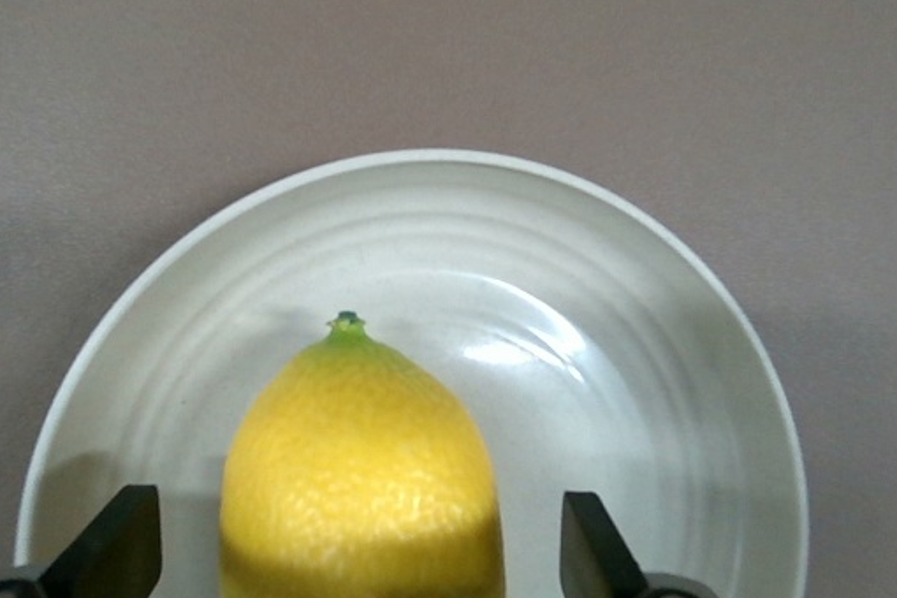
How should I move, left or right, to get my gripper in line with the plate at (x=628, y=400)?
Right
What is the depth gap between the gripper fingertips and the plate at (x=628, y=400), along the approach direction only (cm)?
2.2 centimeters
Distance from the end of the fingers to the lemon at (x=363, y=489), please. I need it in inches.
1.8 inches
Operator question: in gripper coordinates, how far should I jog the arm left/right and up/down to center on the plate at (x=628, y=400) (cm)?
7.1 centimeters to the right and 2.4 centimeters up
